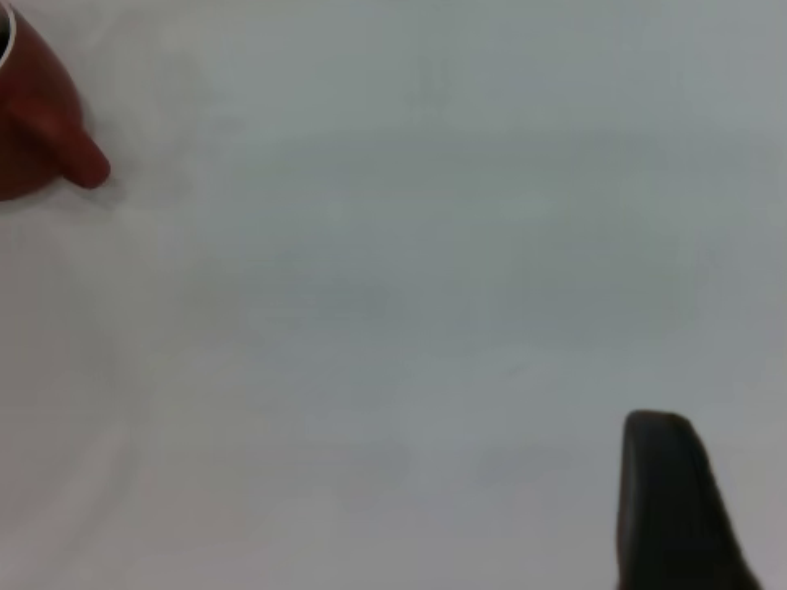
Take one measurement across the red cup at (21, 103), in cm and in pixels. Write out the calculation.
Actual span ≈ 9.8 cm
Opposite edges: (21, 17), (21, 197)
Apparent span = 197 − 17 = 180 px
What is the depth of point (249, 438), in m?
0.48
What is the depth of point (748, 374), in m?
0.49
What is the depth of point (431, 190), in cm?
54.4
